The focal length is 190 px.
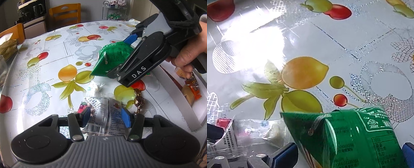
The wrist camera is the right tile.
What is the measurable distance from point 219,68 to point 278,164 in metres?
0.189

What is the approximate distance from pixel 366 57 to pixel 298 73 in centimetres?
10.5

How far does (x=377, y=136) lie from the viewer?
11.0 cm

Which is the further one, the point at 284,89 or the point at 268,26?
the point at 268,26

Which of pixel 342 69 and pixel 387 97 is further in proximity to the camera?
pixel 342 69

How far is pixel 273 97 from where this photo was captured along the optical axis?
222 mm

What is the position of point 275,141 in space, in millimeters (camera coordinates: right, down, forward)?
(-38, 59, 188)

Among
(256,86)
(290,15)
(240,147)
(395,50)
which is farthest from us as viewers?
(290,15)

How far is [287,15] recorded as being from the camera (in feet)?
1.036

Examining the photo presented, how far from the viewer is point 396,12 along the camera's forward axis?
0.363m

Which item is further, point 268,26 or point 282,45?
point 268,26

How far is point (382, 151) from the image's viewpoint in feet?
0.339

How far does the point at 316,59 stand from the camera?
261 millimetres

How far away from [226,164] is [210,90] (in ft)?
0.547

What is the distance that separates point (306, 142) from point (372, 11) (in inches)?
12.47

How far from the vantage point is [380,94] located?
0.763 feet

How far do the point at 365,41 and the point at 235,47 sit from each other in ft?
0.671

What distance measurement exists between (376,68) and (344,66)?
0.049 meters

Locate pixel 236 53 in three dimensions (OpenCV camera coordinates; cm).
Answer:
(-11.0, -4.5, 25.9)

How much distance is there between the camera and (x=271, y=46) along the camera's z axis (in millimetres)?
271

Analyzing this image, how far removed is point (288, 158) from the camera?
0.117 metres

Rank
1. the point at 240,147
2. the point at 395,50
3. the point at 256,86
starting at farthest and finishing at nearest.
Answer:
1. the point at 395,50
2. the point at 256,86
3. the point at 240,147

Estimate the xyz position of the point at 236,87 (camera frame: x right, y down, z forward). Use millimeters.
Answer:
(-95, 3, 227)
